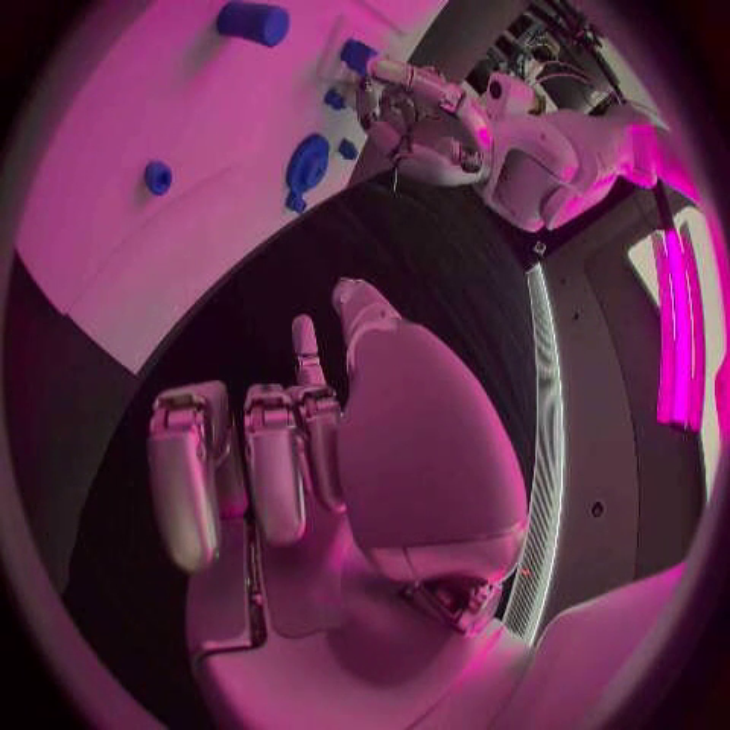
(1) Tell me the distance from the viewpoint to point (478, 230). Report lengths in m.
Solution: About 1.500 metres.
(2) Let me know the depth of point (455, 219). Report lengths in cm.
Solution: Roughly 132.6 centimetres from the viewpoint.
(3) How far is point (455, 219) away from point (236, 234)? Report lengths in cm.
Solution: Estimated: 163.8 centimetres.
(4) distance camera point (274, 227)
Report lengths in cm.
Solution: It's about 23.4 centimetres away.
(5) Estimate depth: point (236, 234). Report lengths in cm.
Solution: About 17.7 centimetres from the camera.
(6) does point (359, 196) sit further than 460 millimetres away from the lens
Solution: Yes
